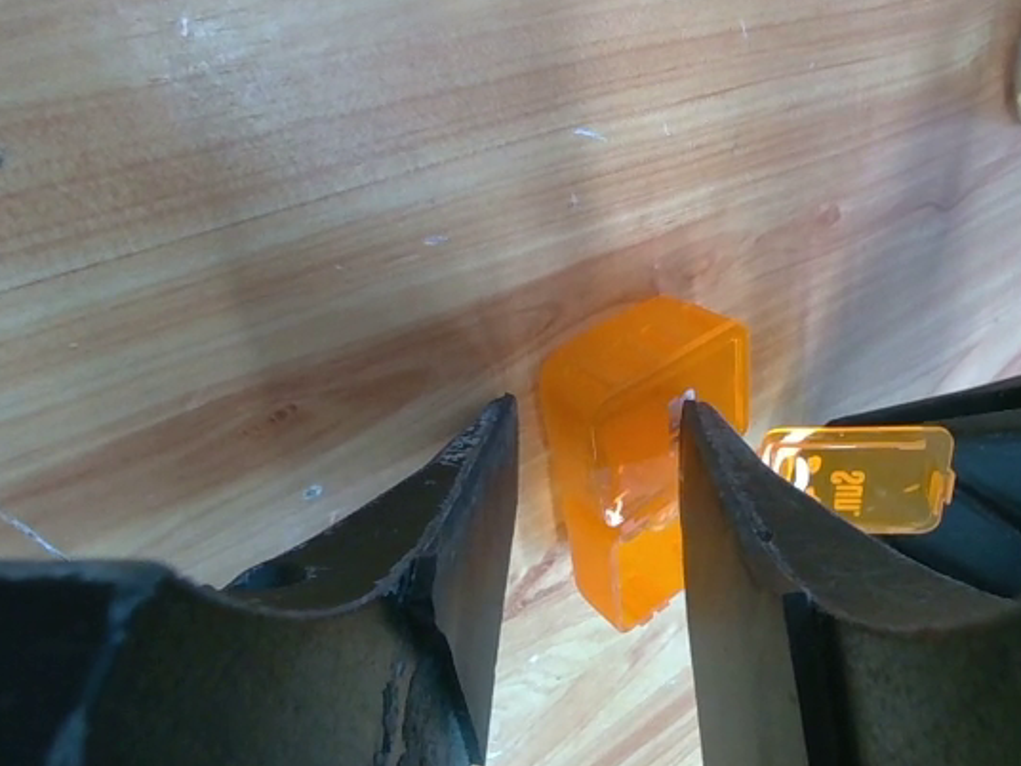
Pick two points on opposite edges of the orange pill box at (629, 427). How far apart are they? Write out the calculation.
Actual size ≈ 5.7 cm
Edge pixels: (572, 573), (681, 300)
Size in the image = √((681 − 572)² + (573 − 300)²) = 294 px
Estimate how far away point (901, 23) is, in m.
0.19
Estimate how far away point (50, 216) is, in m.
0.10
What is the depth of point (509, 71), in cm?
12.9
